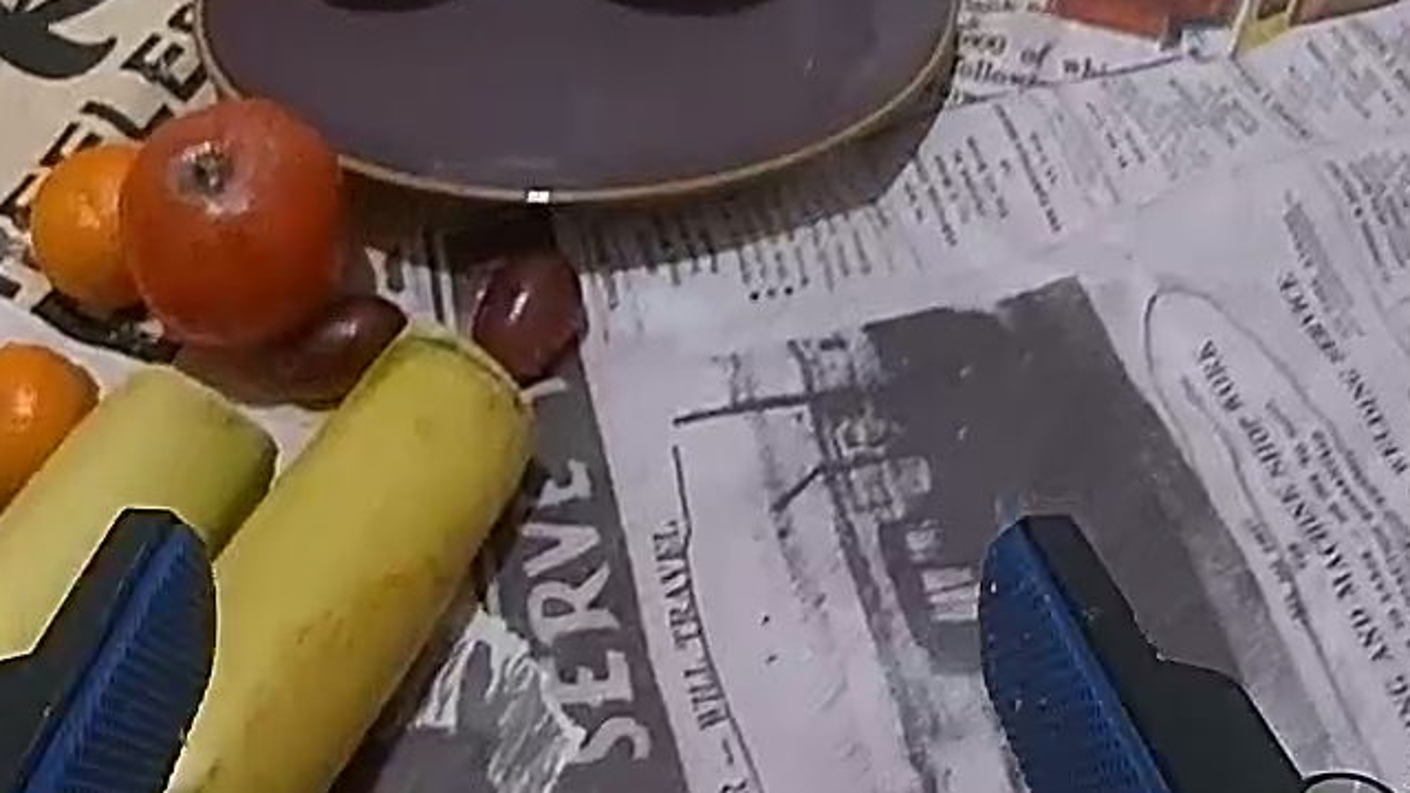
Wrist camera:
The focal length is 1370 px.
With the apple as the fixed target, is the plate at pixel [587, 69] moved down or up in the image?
Down

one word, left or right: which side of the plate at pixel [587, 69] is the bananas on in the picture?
Left

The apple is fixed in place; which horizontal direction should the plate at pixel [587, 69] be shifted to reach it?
Left

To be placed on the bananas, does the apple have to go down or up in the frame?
Down

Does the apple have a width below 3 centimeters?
No

